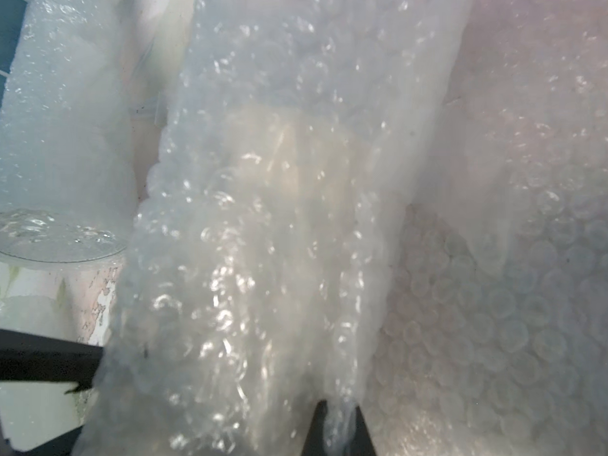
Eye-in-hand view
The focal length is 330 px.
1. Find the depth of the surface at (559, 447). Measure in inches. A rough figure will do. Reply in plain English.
The surface at (559, 447) has a depth from the camera of 4 in.
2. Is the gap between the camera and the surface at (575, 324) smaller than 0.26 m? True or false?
True
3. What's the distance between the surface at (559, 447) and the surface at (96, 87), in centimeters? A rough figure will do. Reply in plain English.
Measured point to point, the surface at (559, 447) and the surface at (96, 87) are 35 cm apart.
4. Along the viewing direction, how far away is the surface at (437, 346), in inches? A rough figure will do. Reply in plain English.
The range from the camera to the surface at (437, 346) is 5 in.
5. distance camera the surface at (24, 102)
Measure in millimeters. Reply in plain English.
The surface at (24, 102) lies at roughly 248 mm from the camera.
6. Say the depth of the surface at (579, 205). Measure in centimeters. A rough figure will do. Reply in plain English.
Along the camera's viewing axis, the surface at (579, 205) is 11 cm out.
